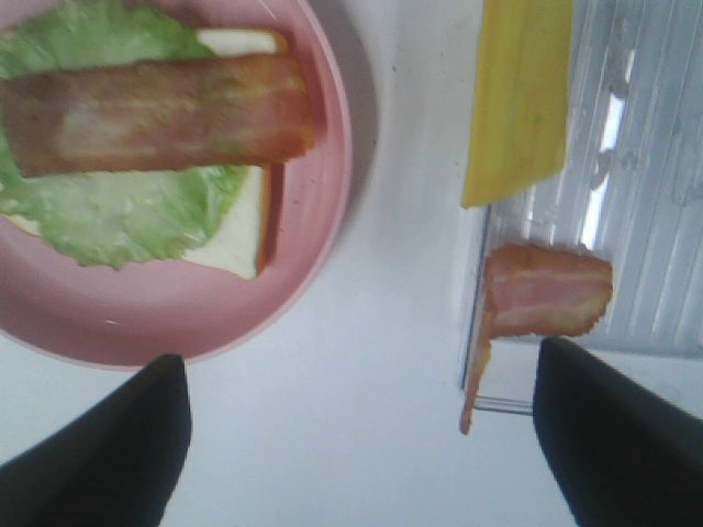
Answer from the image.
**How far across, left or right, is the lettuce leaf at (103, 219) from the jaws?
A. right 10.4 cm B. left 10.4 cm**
B

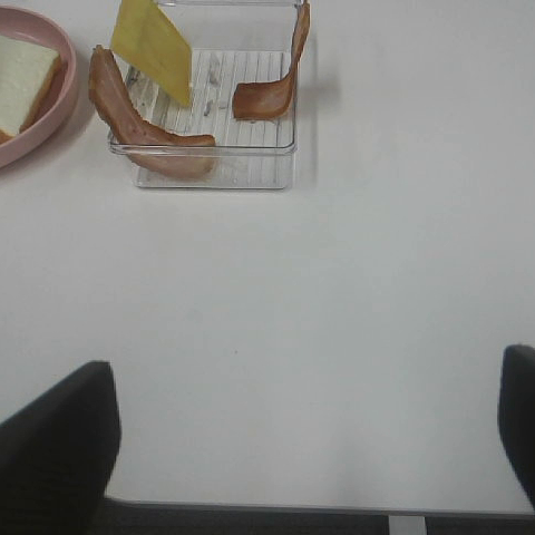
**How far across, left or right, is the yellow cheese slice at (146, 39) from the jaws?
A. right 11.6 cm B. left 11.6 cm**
B

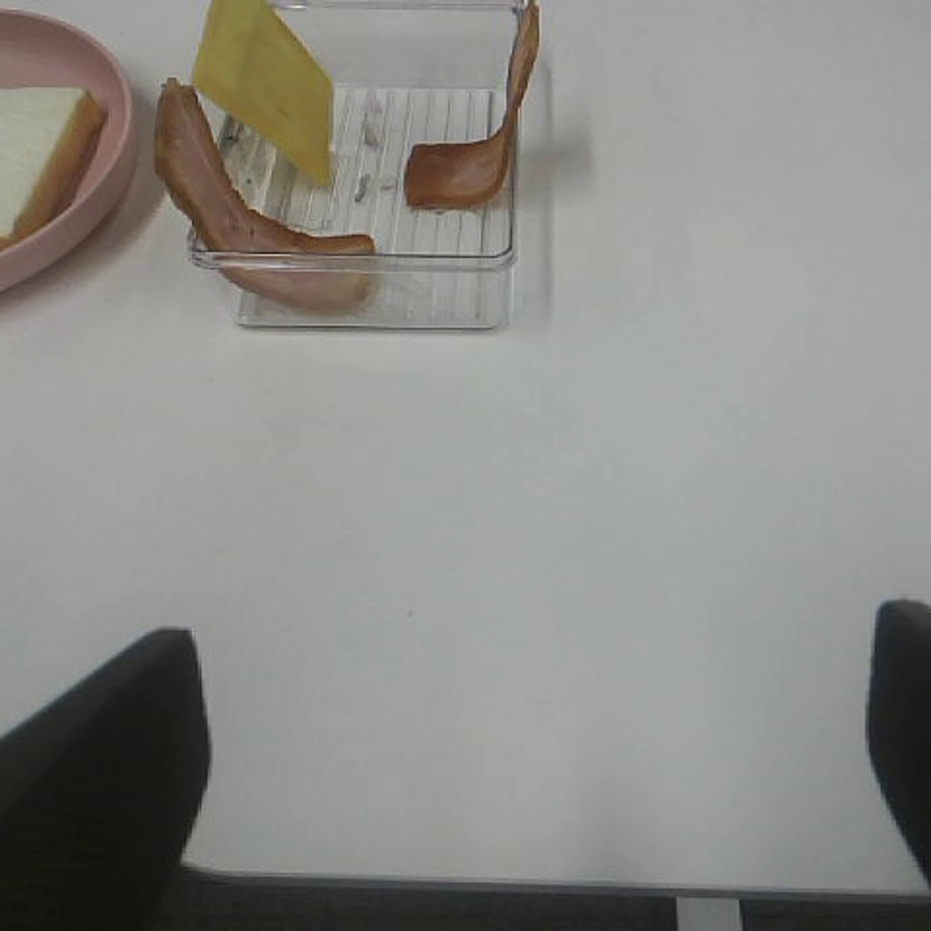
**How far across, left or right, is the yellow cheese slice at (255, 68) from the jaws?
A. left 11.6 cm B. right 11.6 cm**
A

